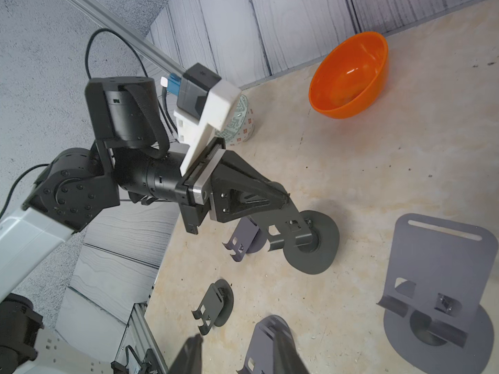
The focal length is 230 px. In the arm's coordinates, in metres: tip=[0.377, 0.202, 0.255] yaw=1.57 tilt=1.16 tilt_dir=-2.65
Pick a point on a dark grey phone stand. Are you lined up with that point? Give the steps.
Dark grey phone stand: at (313, 240)
Spot straight below the gripper: (409, 340)
Offset right in the picture: about -0.061 m
Offset up in the picture: about 0.103 m
Picture right, in the arm's axes = (cos(yaw), sin(yaw)) = (cos(1.57), sin(1.57)) = (0.001, 1.000)
Picture up, in the arm's axes = (-sin(yaw), cos(yaw)) = (-1.000, 0.001)
Move = offset right * picture right + offset up * picture up = -0.061 * (0.001, 1.000) + 0.103 * (-1.000, 0.001) = (-0.103, -0.061) m
Target = tip + move = (0.377, 0.202) + (-0.103, -0.061) = (0.274, 0.141) m
Length of the move = sqrt((-0.103)^2 + (-0.061)^2) = 0.120 m
Lined up (within 0.02 m)? 0.120 >= 0.02, so no
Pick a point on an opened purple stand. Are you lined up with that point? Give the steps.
Opened purple stand: at (440, 276)
Spot straight below the gripper: (409, 340)
Offset right in the picture: about 0.053 m
Offset up in the picture: about 0.041 m
Picture right, in the arm's axes = (cos(yaw), sin(yaw)) = (cos(1.57), sin(1.57)) = (0.001, 1.000)
Picture up, in the arm's axes = (-sin(yaw), cos(yaw)) = (-1.000, 0.001)
Move = offset right * picture right + offset up * picture up = 0.053 * (0.001, 1.000) + 0.041 * (-1.000, 0.001) = (-0.041, 0.053) m
Target = tip + move = (0.377, 0.202) + (-0.041, 0.053) = (0.336, 0.255) m
Length of the move = sqrt((-0.041)^2 + 0.053^2) = 0.067 m
Lined up (within 0.02 m)? 0.067 >= 0.02, so no
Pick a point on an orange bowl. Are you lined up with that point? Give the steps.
Orange bowl: at (348, 76)
Spot straight below the gripper: (409, 340)
Offset right in the picture: about 0.025 m (as if seen from straight overhead; perspective puts the point's pixel left of the landing spot)
Offset up in the picture: about 0.338 m
Picture right, in the arm's axes = (cos(yaw), sin(yaw)) = (cos(1.57), sin(1.57)) = (0.001, 1.000)
Picture up, in the arm's axes = (-sin(yaw), cos(yaw)) = (-1.000, 0.001)
Move = offset right * picture right + offset up * picture up = 0.025 * (0.001, 1.000) + 0.338 * (-1.000, 0.001) = (-0.338, 0.025) m
Target = tip + move = (0.377, 0.202) + (-0.338, 0.025) = (0.039, 0.227) m
Length of the move = sqrt((-0.338)^2 + 0.025^2) = 0.339 m
Lined up (within 0.02 m)? 0.339 >= 0.02, so no
